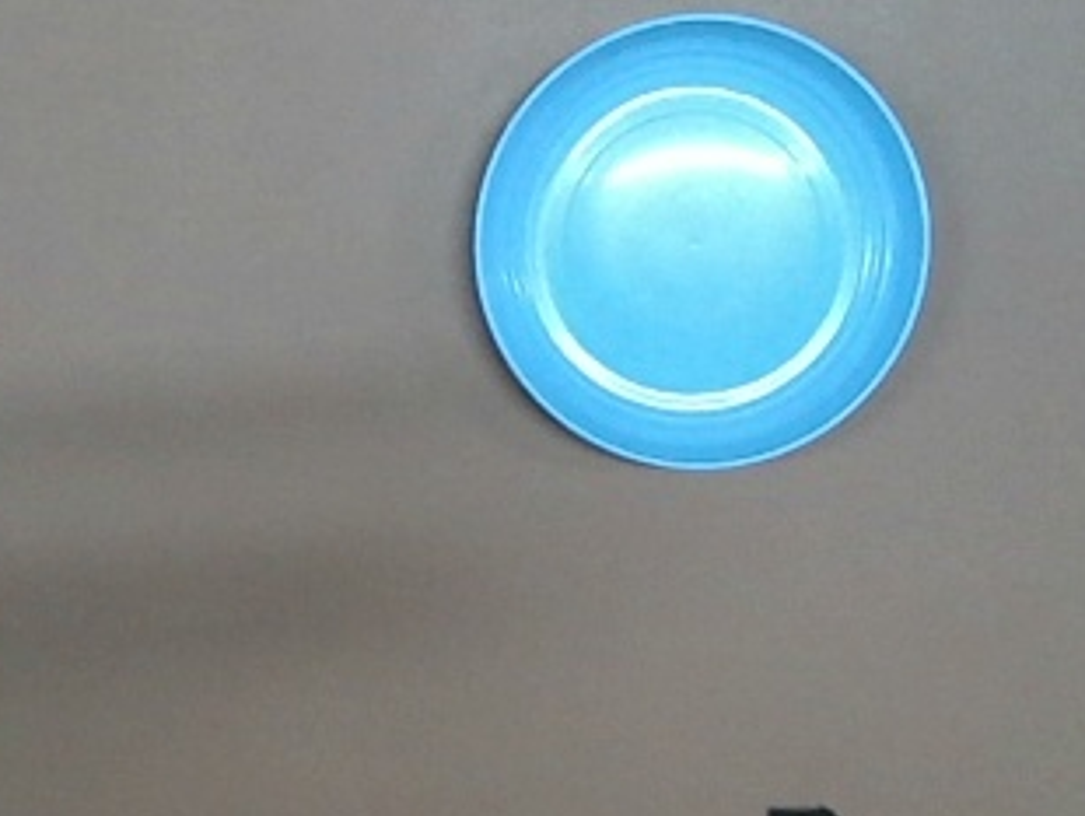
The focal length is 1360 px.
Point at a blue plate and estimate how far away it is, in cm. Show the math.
Pixel: (705, 229)
Endpoints: (477, 241), (929, 241)
Apparent span = 929 - 477 = 452 px
True span ~ 19.8 cm
Depth = focal length * true span / apparent span = 1360 * 19.8 / 452 = 59.6 cm
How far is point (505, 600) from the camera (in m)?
0.634
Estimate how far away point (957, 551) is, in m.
0.629
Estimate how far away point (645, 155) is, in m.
0.609
